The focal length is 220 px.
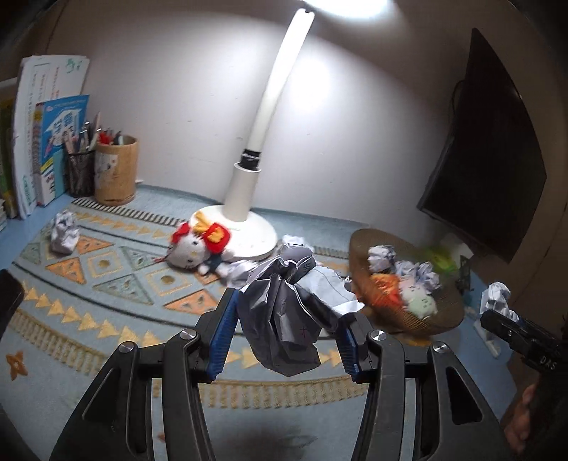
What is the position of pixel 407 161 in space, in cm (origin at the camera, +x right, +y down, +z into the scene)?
(31.3, -18.7, 45.7)

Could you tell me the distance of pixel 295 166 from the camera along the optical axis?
0.436 meters

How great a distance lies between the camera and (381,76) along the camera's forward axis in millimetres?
339

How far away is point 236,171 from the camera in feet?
1.154

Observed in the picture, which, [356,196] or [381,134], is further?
[356,196]

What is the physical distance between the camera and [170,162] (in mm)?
392

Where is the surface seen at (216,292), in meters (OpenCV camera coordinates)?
(-0.085, 0.072, 0.269)

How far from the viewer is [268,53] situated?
0.990 feet

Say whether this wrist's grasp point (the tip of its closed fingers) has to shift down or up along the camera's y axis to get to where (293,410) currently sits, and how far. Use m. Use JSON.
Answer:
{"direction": "down", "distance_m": 0.138}

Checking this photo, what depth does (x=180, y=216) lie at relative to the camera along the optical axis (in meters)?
0.381

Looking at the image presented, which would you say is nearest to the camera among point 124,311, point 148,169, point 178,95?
point 124,311

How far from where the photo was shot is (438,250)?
0.576 m

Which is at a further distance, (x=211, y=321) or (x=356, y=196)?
(x=356, y=196)

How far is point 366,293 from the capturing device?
0.294 meters

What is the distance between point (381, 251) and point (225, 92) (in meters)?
0.429

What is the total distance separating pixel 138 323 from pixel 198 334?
0.177 meters

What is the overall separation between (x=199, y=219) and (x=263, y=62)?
0.314m

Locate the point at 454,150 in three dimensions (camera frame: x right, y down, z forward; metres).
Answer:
(0.375, -0.187, 0.333)

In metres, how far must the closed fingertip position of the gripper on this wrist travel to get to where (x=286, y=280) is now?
0.033

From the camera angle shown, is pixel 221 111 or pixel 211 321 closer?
pixel 211 321

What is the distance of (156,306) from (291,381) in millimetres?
173

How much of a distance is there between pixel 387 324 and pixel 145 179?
1.813 ft

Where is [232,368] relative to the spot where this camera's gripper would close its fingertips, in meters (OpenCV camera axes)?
(-0.049, 0.100, 0.058)

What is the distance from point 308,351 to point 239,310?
0.041 meters

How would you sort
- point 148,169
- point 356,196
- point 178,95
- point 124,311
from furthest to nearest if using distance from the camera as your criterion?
point 356,196 > point 148,169 > point 178,95 > point 124,311

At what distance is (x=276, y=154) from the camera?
0.418 metres

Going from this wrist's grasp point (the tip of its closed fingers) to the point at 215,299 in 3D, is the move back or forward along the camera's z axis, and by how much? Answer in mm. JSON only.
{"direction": "forward", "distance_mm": 127}
